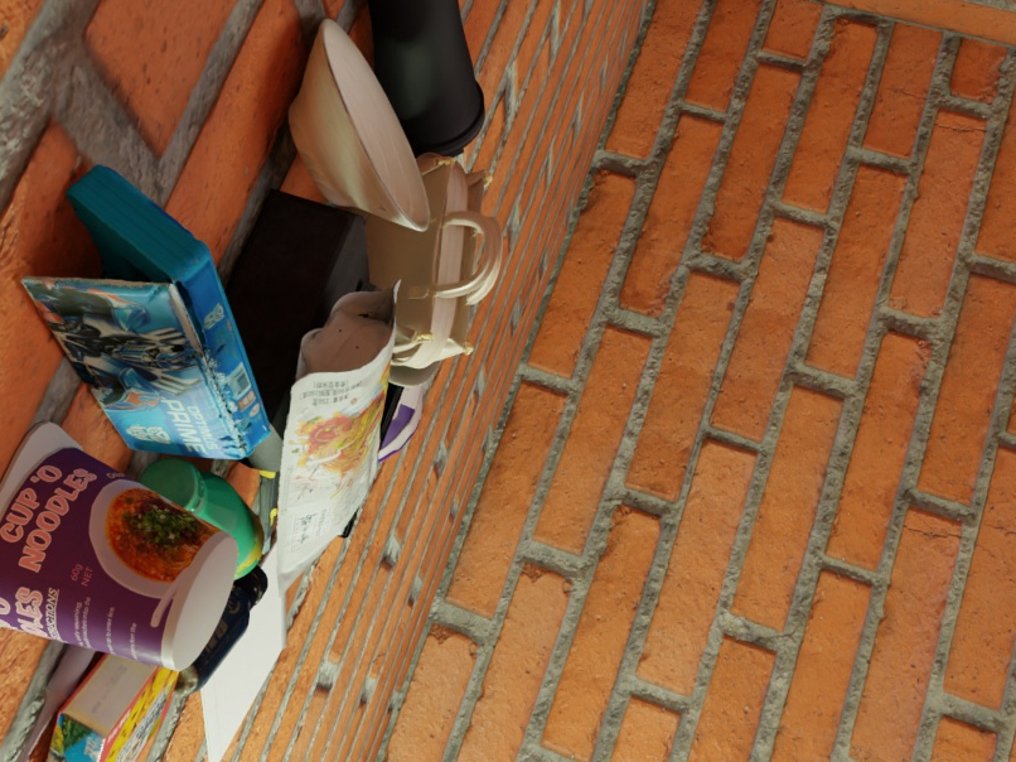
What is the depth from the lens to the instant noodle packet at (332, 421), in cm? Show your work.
Opposite edges: (348, 293), (308, 566)
True size parallel to the image plane ≈ 21.4 cm
Size in the image = √((348 − 308)² + (566 − 293)²) = 276 px
Focal length ≈ 1160 px
Distance from the camera = focal length × true size / size in the image = 1160 × 21.4 / 276 = 89.9 cm
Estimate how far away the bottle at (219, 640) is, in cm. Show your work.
Opposite edges: (261, 567), (183, 695)
True size parallel to the image plane ≈ 13.3 cm
Size in the image = √((261 − 183)² + (695 − 567)²) = 150 px
Distance from the camera = focal length × true size / size in the image = 1160 × 13.3 / 150 = 102.9 cm
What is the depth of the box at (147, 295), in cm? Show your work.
Opposite edges: (66, 191), (247, 460)
True size parallel to the image plane ≈ 19.7 cm
Size in the image = √((247 − 66)² + (460 − 191)²) = 324 px
Distance from the camera = focal length × true size / size in the image = 1160 × 19.7 / 324 = 70.5 cm
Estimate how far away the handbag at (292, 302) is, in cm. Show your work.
Opposite edges: (360, 217), (267, 414)
True size parallel to the image plane ≈ 18.0 cm
Size in the image = √((360 − 267)² + (414 − 217)²) = 218 px
Distance from the camera = focal length × true size / size in the image = 1160 × 18.0 / 218 = 95.8 cm
